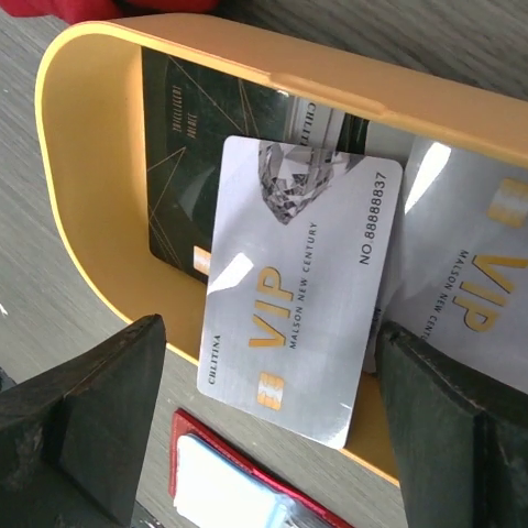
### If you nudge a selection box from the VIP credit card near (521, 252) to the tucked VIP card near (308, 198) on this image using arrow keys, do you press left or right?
Left

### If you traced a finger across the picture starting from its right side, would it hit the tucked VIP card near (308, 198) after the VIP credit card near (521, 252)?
Yes

